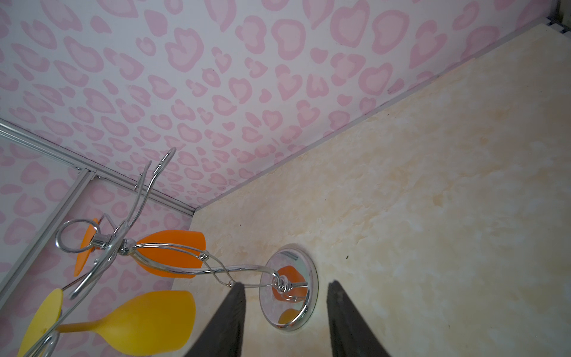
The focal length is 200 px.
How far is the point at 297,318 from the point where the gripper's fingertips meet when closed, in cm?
33.4

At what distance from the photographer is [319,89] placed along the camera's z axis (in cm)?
48.8

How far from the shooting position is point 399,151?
404 mm

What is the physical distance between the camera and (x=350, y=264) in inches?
14.49

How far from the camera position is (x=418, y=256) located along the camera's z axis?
12.11 inches

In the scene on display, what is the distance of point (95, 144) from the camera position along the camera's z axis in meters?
0.664

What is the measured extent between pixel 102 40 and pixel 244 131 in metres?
0.354

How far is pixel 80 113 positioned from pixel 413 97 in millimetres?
881

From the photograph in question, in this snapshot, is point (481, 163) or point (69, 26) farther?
point (69, 26)

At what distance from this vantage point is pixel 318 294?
1.246ft

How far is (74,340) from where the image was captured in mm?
582

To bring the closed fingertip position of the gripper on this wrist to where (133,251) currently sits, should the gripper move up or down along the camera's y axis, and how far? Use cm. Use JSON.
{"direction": "down", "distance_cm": 3.2}

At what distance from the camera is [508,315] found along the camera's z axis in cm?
22.9

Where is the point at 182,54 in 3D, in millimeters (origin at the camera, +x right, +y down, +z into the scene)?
(-225, -261, 443)

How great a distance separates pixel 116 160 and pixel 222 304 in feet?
2.856

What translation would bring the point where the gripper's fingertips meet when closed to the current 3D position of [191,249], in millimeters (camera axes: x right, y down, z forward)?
(-121, 36, 170)

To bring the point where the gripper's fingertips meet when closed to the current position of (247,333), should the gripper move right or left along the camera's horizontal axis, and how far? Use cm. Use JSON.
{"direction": "left", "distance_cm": 7.9}

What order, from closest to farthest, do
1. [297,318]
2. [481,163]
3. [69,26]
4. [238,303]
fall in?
[238,303] → [481,163] → [297,318] → [69,26]

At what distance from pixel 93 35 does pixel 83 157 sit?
18.42 inches

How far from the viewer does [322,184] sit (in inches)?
19.59

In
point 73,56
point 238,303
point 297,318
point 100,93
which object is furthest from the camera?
point 100,93

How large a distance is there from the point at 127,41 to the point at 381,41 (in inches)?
21.03

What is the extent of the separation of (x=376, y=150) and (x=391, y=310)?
28.5 cm

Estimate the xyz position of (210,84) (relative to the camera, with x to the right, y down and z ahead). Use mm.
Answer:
(-182, -220, 494)

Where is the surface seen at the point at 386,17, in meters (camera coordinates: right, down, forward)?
(0.193, -0.285, 0.373)

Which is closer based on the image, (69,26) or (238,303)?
(238,303)
